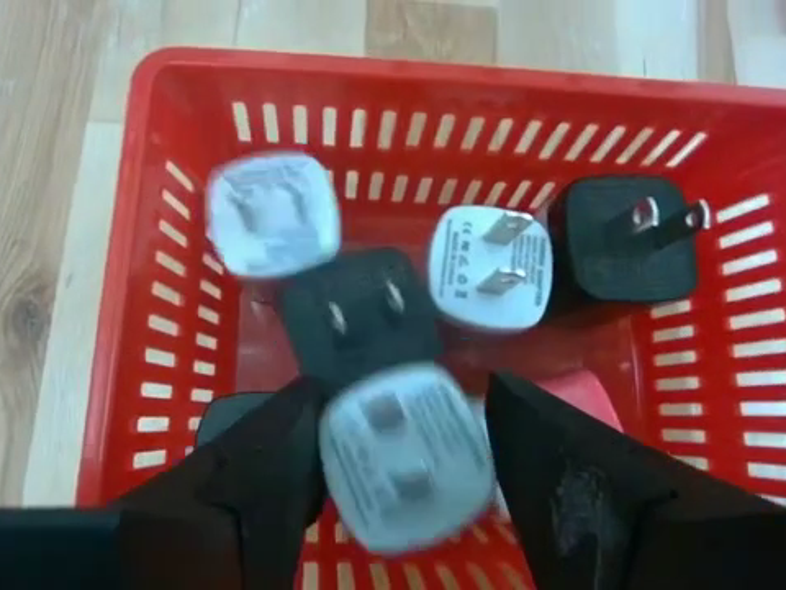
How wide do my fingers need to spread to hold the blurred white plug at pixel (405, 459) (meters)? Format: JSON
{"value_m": 0.030}
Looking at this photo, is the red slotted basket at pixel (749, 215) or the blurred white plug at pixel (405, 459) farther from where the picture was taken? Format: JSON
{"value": "red slotted basket"}
